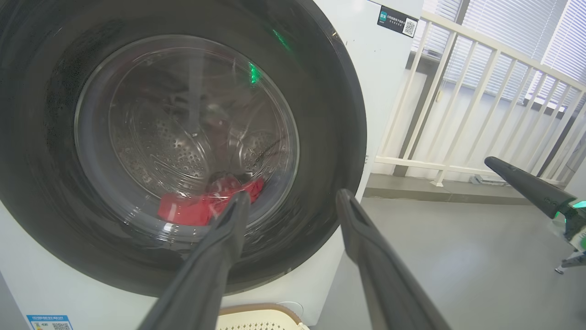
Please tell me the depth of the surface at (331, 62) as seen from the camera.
10.3 inches
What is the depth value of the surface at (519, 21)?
45.4 inches
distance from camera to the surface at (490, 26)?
44.5 inches
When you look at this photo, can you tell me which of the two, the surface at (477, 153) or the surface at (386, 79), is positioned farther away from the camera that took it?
The surface at (477, 153)
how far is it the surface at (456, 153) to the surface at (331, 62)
62.2 inches
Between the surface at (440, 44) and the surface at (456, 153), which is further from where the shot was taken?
The surface at (456, 153)
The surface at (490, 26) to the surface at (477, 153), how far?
30.5 inches
